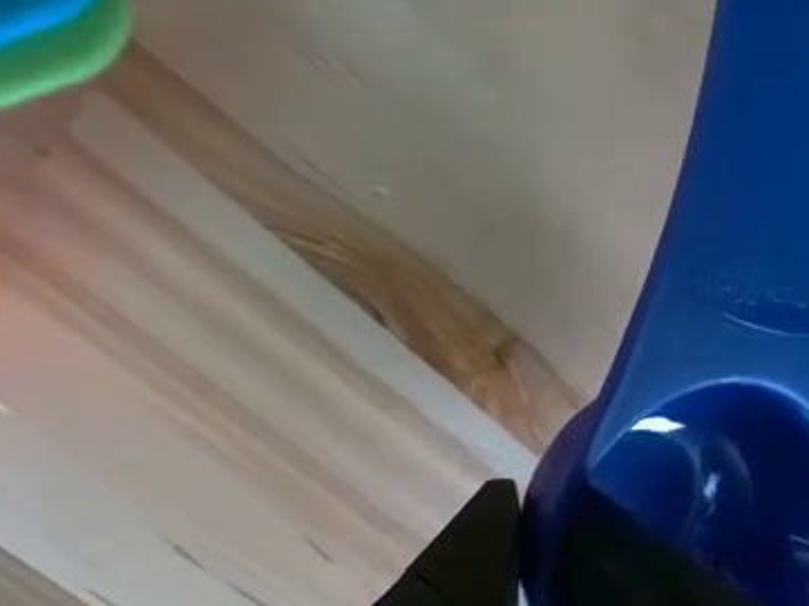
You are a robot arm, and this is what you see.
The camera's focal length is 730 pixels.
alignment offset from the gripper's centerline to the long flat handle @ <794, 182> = Right: 4.0 cm / up: 4.7 cm
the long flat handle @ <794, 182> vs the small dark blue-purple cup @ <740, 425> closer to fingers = The small dark blue-purple cup
